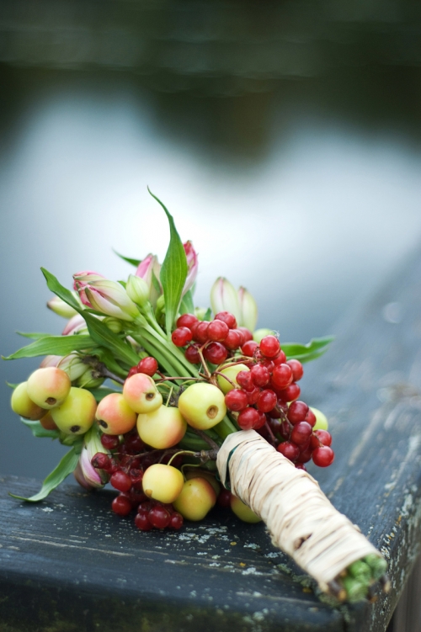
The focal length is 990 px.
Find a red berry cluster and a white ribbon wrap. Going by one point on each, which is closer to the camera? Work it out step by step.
Red berry cluster: pixel (131, 480), depth: about 50.3 cm
White ribbon wrap: pixel (290, 507), depth: about 43.6 cm
Comparison: 43.6 < 50.3
Closer: white ribbon wrap
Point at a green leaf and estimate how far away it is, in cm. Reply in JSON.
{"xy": [172, 273], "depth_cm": 51.8}
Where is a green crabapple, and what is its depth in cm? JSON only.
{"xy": [202, 406], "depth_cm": 48.0}
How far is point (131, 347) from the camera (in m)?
0.526
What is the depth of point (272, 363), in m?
0.502
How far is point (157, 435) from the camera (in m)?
0.485
